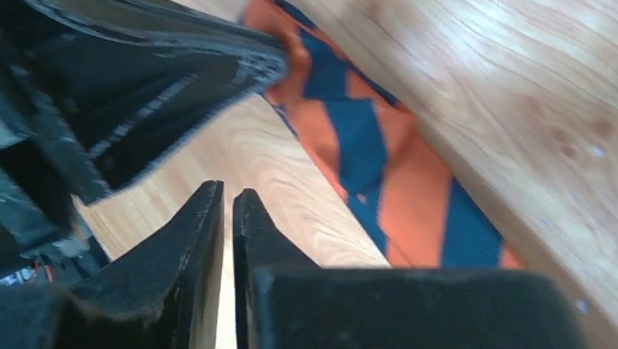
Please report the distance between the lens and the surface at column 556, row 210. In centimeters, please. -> Approx. 17.1cm.
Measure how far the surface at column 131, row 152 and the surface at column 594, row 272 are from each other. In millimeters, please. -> Approx. 151mm.
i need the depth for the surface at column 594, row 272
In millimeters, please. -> Approx. 171mm.
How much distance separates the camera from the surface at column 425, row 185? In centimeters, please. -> Approx. 18.2cm.
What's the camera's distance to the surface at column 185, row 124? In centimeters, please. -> Approx. 17.9cm.
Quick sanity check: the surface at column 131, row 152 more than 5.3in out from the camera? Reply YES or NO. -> YES.
